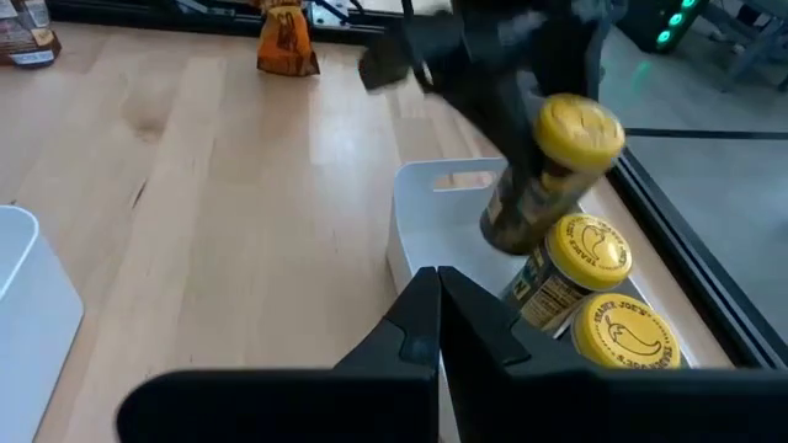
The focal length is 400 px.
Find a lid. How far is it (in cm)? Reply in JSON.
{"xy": [622, 336], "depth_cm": 19.4}
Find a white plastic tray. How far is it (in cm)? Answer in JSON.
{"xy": [40, 299], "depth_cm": 22.0}
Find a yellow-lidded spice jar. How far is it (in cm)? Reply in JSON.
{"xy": [579, 265], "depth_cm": 22.1}
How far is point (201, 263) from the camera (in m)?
0.307
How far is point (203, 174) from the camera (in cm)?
36.6
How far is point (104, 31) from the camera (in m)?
0.489
